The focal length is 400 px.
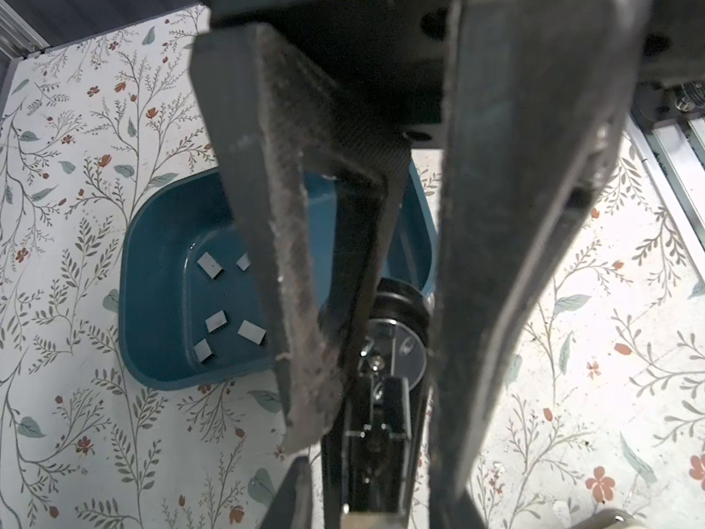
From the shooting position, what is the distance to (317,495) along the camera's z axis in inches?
10.42

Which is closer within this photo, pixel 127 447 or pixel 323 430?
pixel 323 430

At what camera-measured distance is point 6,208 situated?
1.584 ft

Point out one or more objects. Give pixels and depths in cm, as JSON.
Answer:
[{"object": "staples", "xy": [209, 265], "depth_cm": 38.3}, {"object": "floral table", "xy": [31, 450], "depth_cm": 36.7}, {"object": "teal tub", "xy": [142, 289], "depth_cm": 33.9}]

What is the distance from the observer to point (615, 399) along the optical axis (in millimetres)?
277

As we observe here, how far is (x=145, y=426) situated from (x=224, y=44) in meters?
0.36

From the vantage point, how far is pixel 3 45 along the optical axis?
0.61 m

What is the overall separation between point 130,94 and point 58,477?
1.305 feet

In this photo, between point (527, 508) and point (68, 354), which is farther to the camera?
point (68, 354)

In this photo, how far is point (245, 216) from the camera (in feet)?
0.25

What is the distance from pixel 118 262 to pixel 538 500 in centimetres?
41.8

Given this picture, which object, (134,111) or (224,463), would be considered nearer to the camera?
(224,463)

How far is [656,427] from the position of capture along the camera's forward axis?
10.46 inches

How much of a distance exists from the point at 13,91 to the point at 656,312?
2.578 ft

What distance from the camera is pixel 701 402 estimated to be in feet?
0.87

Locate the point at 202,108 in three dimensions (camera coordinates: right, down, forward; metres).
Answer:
(-0.028, -0.028, 0.077)

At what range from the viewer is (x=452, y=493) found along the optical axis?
0.08m

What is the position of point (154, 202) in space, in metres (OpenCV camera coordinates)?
(-0.168, -0.050, 0.350)
